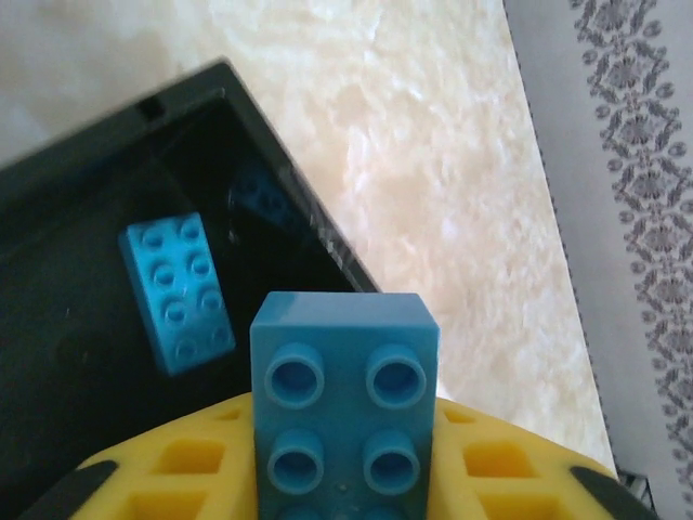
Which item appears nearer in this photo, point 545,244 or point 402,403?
point 402,403

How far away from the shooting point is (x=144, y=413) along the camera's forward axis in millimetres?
187

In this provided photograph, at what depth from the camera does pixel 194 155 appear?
0.586 feet

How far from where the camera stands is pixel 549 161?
0.505 m

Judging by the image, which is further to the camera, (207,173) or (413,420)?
(207,173)

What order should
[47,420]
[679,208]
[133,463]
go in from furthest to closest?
[679,208], [47,420], [133,463]

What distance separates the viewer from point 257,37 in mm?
246

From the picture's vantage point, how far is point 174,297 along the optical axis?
0.593ft

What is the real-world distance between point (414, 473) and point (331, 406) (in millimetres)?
18

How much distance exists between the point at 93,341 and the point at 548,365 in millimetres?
398

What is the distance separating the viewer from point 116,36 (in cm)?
19.7

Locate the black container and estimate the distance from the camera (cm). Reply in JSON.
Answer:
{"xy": [65, 217], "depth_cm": 17.5}

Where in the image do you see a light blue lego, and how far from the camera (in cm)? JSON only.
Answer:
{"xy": [344, 402], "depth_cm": 7.3}

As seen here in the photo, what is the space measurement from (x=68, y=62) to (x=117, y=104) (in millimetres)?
24

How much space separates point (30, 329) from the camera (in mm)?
165

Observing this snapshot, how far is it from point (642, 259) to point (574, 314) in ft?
0.321

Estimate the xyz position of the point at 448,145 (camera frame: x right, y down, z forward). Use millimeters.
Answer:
(90, -97, 351)

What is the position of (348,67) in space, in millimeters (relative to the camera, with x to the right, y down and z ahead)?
(6, -133, 288)

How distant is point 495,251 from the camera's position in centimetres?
37.9
